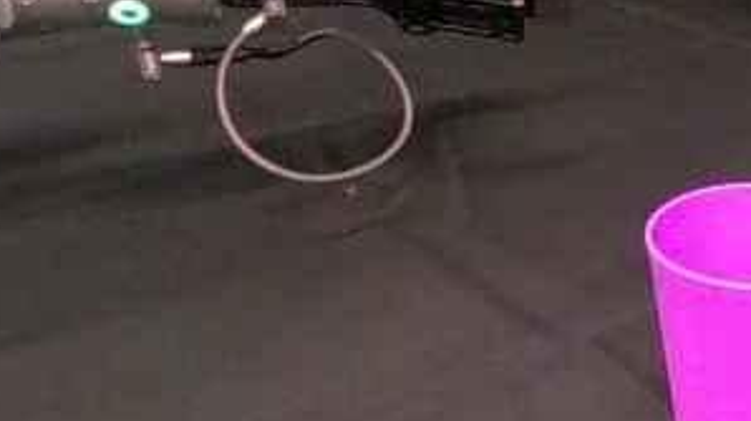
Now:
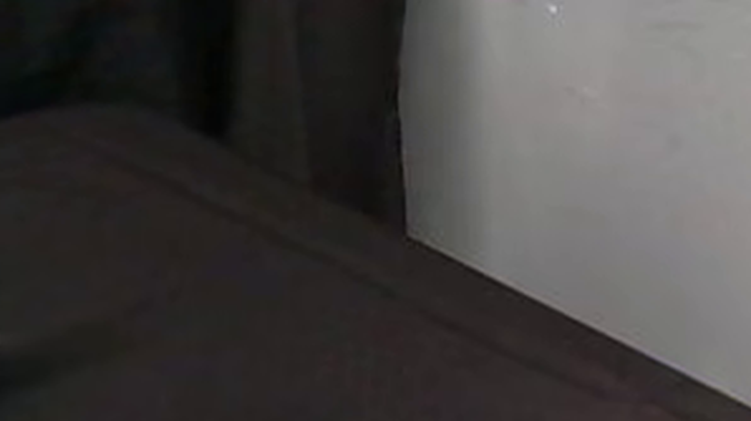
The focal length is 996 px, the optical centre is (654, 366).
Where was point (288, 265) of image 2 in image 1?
[706, 47]
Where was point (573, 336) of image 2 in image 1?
out of view
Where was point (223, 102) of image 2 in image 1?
out of view
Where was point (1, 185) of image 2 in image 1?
out of view
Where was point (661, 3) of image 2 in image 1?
out of view
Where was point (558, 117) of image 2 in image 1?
out of view
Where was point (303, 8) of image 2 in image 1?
out of view
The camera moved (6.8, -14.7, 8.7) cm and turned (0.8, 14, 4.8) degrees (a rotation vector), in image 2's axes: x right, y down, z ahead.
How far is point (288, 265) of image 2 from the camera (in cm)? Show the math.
Same point in image 1: (706, 47)
Lens distortion: small
Without the rotation = (706, 47) rotated by (-0.8, -14, -4.8) degrees = (434, 63)
Disparity in y = 63 - 265 = -202 px
Pixels from centre = 63 - 366 = -303 px
Depth = (focal length * move down - pixels from centre * move ahead) / disparity = (996 * (-14.7) - (-303) * 8.7) / (-202) = (-14641.2 - (-2636.1)) / (-202) = -12005.1 / (-202) = 59.4 cm
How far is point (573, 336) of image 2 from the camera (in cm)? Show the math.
Same point in image 1: out of view, so can't triangulate
Depth by eye ≈ 53.8 cm
